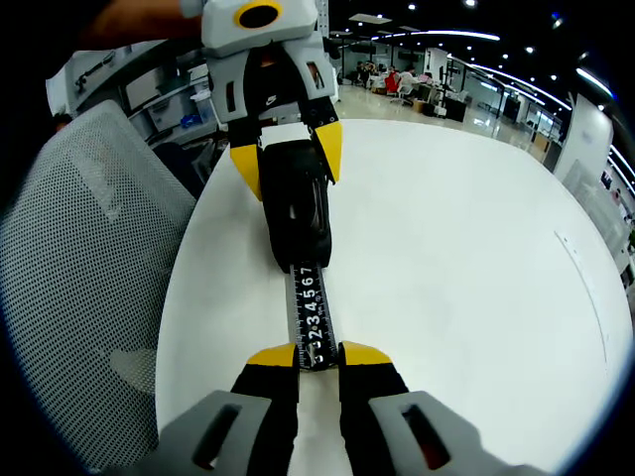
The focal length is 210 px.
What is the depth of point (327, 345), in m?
0.11
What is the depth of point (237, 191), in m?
0.25
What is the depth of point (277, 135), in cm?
38.8
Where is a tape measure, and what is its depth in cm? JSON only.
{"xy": [316, 342], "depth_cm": 11.1}
